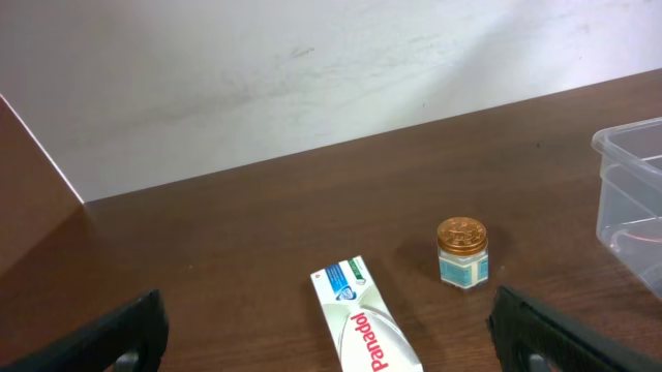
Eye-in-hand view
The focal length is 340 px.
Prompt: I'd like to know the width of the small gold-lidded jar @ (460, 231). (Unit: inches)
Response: 1.5 inches

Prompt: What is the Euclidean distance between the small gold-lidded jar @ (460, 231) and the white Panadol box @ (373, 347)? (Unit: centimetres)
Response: 11.6 centimetres

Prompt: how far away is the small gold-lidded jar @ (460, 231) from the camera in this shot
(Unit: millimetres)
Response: 277 millimetres

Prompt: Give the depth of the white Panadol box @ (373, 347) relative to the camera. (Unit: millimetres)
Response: 234 millimetres

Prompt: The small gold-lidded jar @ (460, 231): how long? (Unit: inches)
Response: 2.4 inches

